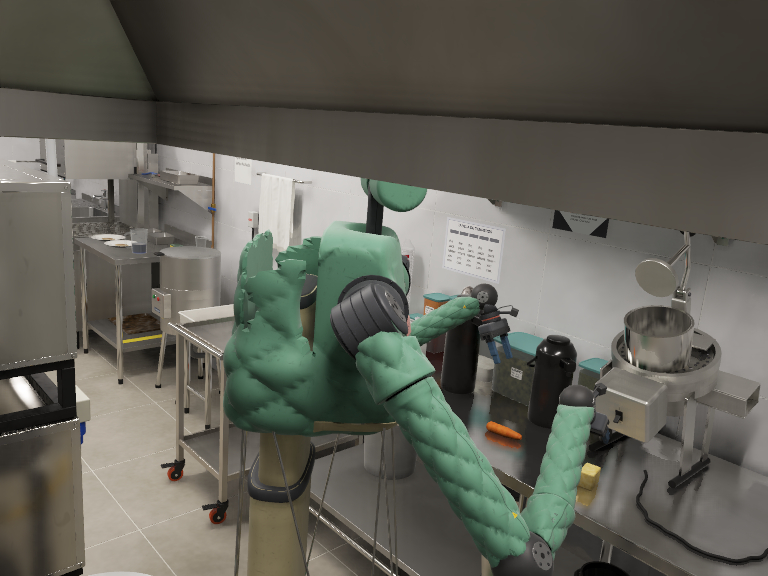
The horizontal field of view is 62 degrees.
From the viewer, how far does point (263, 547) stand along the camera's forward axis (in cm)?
156.8

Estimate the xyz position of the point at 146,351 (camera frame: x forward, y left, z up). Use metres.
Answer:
(5.034, 1.854, -0.496)

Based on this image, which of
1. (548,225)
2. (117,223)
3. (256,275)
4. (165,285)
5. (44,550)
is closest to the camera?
(256,275)

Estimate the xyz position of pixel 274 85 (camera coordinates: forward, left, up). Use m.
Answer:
(0.898, 0.153, 0.282)

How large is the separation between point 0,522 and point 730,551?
175.6cm

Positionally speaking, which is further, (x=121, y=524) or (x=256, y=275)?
(x=121, y=524)

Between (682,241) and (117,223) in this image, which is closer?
(682,241)

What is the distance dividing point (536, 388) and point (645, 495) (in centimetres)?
50.8

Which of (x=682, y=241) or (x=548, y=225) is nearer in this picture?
(x=682, y=241)

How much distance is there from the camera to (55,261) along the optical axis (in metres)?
1.417

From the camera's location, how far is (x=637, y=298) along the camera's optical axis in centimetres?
228.1

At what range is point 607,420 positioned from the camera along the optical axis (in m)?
1.657

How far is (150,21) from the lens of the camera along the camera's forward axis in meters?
0.988

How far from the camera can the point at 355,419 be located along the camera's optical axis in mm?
1447

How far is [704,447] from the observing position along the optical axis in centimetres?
201.3

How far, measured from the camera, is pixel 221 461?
2902mm

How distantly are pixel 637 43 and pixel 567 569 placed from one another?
2.360 metres

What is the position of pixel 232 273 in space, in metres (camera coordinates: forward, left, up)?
(4.437, 1.042, 0.100)

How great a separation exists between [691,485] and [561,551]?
780mm

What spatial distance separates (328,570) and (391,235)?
5.862ft

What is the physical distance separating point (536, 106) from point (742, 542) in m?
1.554

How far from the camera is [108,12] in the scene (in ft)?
3.411

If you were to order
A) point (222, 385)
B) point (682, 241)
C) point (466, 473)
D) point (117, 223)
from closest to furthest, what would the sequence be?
1. point (466, 473)
2. point (682, 241)
3. point (222, 385)
4. point (117, 223)
